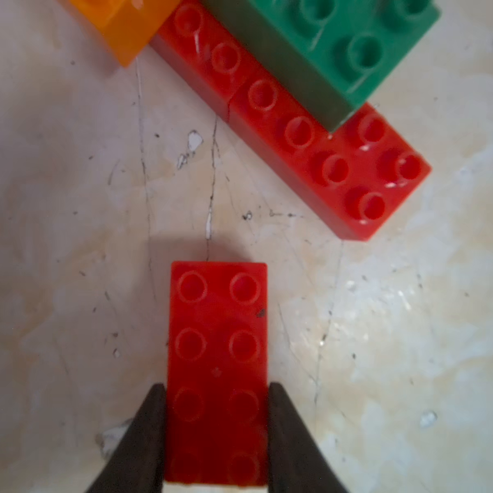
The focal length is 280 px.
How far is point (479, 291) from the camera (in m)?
0.110
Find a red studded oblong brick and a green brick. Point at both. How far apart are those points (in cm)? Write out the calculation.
Red studded oblong brick: pixel (216, 382), depth ≈ 8.4 cm
Green brick: pixel (331, 47), depth ≈ 7.2 cm
Gap across the image ≈ 9.2 cm
Depth gap = 8.4 - 7.2 = 1.2 cm
Straight-line distance = sqrt(gap across the image^2 + depth gap^2) = sqrt(9.2^2 + 1.2^2) = 9.3 cm
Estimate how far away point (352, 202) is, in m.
0.089
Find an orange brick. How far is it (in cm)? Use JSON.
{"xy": [126, 21], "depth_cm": 7.7}
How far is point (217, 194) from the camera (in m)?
0.112
